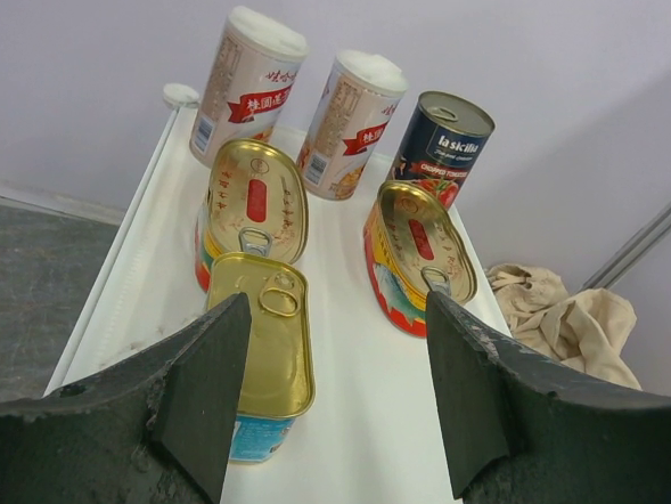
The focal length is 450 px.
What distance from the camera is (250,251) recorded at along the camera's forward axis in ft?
0.899

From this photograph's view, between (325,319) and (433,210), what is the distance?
0.502ft

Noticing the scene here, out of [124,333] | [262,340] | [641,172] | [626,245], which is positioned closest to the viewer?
[262,340]

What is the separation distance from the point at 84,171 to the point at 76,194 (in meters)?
0.048

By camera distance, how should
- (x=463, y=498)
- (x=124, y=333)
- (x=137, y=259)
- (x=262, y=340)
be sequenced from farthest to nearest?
(x=137, y=259), (x=124, y=333), (x=262, y=340), (x=463, y=498)

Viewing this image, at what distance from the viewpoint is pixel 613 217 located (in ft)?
2.713

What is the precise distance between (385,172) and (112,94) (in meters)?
0.386

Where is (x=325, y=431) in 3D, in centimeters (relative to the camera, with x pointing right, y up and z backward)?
(-0.6, -9.9, -24.8)

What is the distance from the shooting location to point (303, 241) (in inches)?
11.84

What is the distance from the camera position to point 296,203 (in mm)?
333

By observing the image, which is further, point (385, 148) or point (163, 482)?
point (385, 148)

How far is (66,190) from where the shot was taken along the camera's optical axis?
686 mm

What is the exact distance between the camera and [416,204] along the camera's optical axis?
39.5 centimetres

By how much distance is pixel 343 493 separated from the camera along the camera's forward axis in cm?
22.5

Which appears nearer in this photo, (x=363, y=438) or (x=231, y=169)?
(x=363, y=438)

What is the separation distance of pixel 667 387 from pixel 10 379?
40.43 inches

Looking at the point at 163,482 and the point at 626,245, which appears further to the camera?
the point at 626,245

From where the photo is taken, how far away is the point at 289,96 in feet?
1.982

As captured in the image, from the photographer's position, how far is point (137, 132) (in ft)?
2.067

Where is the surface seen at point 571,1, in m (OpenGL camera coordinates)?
(0.301, 0.320, -0.551)

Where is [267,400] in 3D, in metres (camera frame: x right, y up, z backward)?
(-0.030, -0.065, -0.195)

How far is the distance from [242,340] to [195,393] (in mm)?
43

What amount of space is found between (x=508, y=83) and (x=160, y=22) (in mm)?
469
